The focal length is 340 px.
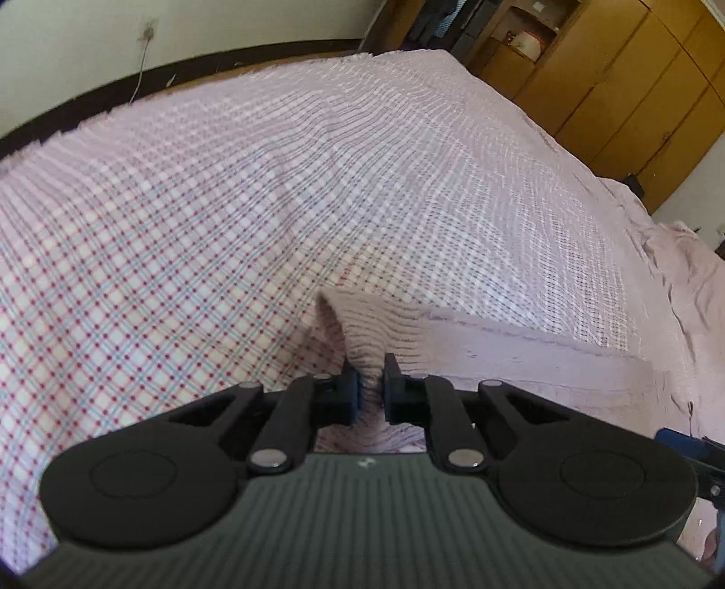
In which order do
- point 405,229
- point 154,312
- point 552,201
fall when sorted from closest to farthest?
point 154,312 < point 405,229 < point 552,201

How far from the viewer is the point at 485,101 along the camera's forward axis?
0.862m

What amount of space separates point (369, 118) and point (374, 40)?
10.600 feet

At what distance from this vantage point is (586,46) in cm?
170.2

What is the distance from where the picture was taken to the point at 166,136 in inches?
7.73

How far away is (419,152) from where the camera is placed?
36.5 cm

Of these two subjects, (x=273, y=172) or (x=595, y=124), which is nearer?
(x=273, y=172)

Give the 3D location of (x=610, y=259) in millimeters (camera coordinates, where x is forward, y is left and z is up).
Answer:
(564, -505, 56)

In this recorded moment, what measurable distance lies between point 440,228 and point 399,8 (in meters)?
3.186

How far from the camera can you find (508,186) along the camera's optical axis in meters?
0.461

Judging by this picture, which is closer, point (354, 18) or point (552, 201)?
point (552, 201)

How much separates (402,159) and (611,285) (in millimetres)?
435

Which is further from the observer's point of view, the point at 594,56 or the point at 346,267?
the point at 594,56

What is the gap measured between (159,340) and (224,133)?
17.3cm

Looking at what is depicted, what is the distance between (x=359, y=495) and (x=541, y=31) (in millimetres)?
3281

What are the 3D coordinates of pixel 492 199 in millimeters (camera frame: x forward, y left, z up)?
(388, -156, 109)

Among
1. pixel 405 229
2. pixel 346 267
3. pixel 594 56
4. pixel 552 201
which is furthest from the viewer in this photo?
pixel 594 56

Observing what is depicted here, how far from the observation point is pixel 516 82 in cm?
222.8

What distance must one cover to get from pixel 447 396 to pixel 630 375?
39.0 centimetres

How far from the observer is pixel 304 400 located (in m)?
0.086

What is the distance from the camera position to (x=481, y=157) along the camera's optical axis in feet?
1.578

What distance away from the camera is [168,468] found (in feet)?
0.169

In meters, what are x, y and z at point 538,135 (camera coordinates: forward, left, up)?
(1.014, -0.620, 0.545)
